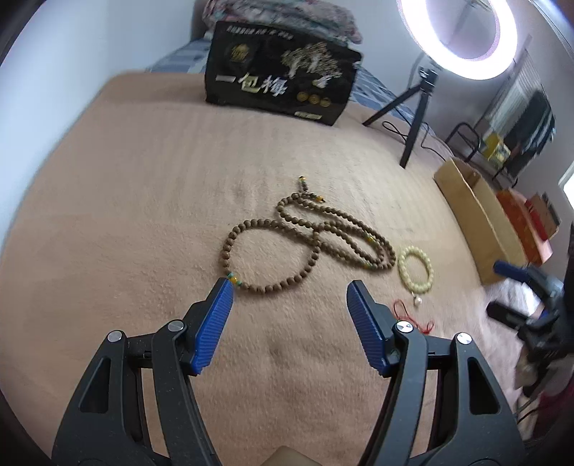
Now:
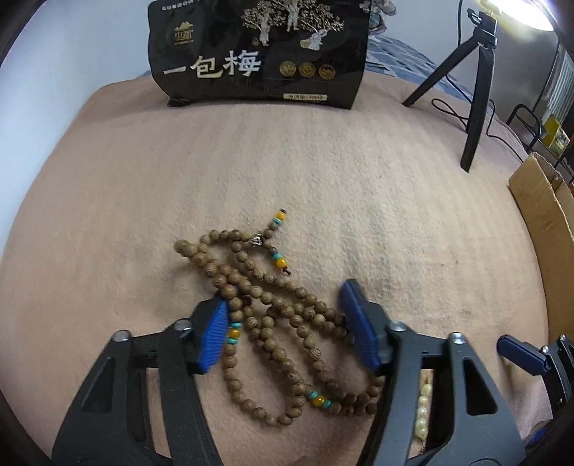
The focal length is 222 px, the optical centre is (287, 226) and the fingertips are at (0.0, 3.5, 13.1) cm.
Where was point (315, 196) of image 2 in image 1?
[327, 171]
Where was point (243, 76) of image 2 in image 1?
[272, 96]
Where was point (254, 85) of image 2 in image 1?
[278, 102]
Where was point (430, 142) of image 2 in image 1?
[379, 149]
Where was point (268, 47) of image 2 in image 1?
[292, 79]
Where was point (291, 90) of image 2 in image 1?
[300, 109]
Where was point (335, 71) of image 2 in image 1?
[330, 102]
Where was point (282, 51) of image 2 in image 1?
[300, 84]
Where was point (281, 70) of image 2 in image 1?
[297, 97]
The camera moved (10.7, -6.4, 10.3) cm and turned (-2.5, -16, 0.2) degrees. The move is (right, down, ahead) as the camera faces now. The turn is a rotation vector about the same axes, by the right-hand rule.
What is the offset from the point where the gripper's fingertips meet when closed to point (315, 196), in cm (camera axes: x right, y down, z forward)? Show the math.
In image 1: (327, 171)
Lens distortion: small
With the camera's turn undone = (327, 171) rotated by (2.5, 16, -0.2) degrees = (397, 154)
Disparity in x = 397 - 315 = 82 px
Pixels from centre = 397 - 287 = 110 px
Depth = (focal length × move right - pixels from centre × move ahead) / disparity = (222 × 10.7 - 110 × 10.3) / 82 = (2375.4 - 1133) / 82 = 1242.4 / 82 = 15.2 cm
Right of the camera = (x - centre x) × depth / focal length = (315 - 287) × 15.2 / 222 = 1.9 cm
Down from the camera = (y - centre y) × depth / focal length = (196 - 226) × 15.2 / 222 = -2.1 cm
From the fingertips = (right, down, depth) - fingertips = (1.9, -2.1, 15.2) - (0.0, 3.5, 13.1) = (1.9, -5.6, 2.1) cm
Between the fingers? no
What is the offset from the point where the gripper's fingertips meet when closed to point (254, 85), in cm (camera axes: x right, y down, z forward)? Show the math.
In image 1: (278, 102)
Lens distortion: noticeable, but triangulation still works here
With the camera's turn undone = (278, 102) rotated by (2.5, 16, -0.2) degrees = (341, 85)
Disparity in x = 341 - 254 = 87 px
Pixels from centre = 341 - 287 = 54 px
Depth = (focal length × move right - pixels from centre × move ahead) / disparity = (222 × 10.7 - 54 × 10.3) / 87 = (2375.4 - 556.2) / 87 = 1819.2 / 87 = 20.9 cm
Right of the camera ≈ -3.7 cm
Down from the camera ≈ -15.7 cm
From the fingertips = (right, down, depth) - fingertips = (-3.7, -15.7, 20.9) - (0.0, 3.5, 13.1) = (-3.7, -19.2, 7.8) cm
Between the fingers? no
